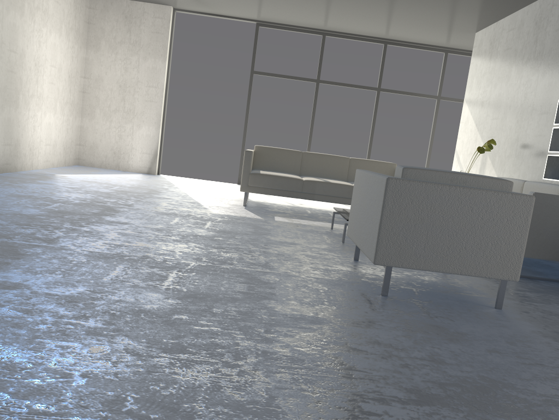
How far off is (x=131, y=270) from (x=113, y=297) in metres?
0.39

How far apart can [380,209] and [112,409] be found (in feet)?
5.25

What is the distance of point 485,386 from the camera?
1.55m

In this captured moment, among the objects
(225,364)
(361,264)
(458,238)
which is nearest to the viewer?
(225,364)

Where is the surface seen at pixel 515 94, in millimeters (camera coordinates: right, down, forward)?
(2548, -1246, 5225)

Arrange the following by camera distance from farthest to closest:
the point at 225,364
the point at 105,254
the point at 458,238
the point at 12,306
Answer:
the point at 105,254 → the point at 458,238 → the point at 12,306 → the point at 225,364

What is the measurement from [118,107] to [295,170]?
3.24 metres

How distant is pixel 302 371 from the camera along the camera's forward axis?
4.89ft

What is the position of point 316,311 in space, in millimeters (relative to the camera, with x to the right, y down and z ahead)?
(157, 432, 2066)

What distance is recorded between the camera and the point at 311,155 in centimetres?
570

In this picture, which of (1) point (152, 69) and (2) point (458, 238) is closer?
(2) point (458, 238)

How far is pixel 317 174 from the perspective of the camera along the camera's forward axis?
226 inches

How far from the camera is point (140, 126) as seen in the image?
7336 millimetres

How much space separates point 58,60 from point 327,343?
6.01m

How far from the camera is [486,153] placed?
18.8ft

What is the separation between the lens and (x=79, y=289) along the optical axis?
1.96 m

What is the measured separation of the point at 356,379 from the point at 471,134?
5426 millimetres

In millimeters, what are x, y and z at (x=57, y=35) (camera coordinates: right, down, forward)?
(-2840, -2226, 6180)

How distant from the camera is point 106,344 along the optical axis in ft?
4.92

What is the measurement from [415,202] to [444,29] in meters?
5.04

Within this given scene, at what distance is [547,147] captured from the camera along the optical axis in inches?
178

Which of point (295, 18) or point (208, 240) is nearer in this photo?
point (208, 240)

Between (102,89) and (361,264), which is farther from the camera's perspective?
(102,89)
